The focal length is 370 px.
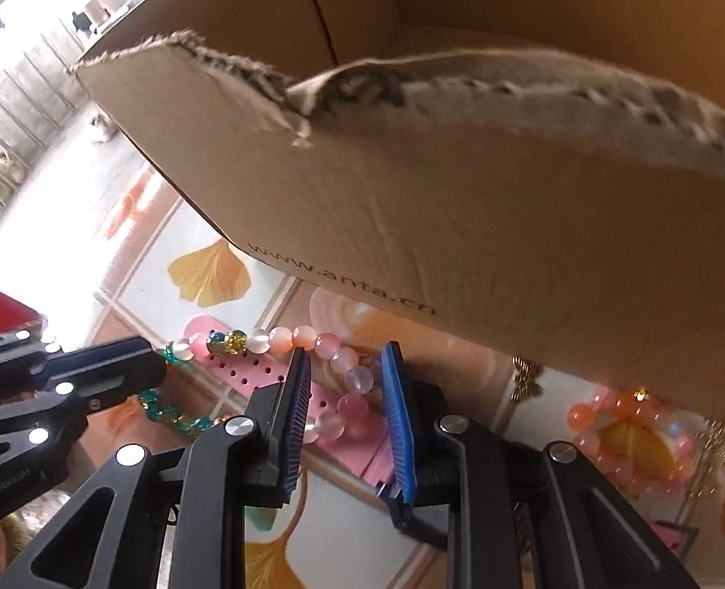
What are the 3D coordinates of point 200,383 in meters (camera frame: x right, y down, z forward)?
(-0.062, 0.035, 0.127)

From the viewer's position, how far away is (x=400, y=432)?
0.08 meters

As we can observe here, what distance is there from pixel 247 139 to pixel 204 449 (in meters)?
0.06

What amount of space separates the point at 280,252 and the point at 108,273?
12.0 cm

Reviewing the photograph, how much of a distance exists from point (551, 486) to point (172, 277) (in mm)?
160

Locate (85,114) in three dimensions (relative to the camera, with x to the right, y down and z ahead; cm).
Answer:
(-147.3, -93.4, 133.9)

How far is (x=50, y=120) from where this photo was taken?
52.77 inches

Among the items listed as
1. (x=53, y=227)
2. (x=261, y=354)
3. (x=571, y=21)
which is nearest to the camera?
(x=261, y=354)

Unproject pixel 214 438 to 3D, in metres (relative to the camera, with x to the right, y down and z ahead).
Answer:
(-0.031, 0.031, 0.069)

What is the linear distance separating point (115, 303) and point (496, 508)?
0.588 feet

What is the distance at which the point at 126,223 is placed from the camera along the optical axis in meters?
0.17

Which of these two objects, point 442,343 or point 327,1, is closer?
point 442,343

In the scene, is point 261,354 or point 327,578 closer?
point 327,578

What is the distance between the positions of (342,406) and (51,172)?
75.72 inches

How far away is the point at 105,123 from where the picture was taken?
108.0 cm

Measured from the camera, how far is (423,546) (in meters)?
0.09

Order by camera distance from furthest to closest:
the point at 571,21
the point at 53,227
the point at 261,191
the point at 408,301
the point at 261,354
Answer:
the point at 53,227
the point at 571,21
the point at 261,354
the point at 408,301
the point at 261,191

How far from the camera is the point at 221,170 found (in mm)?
75

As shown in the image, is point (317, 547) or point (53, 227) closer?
point (317, 547)

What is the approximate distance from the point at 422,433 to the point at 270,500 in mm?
37

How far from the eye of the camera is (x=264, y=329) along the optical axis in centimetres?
12.9

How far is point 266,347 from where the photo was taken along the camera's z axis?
0.413 feet

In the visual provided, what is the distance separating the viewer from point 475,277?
0.07m
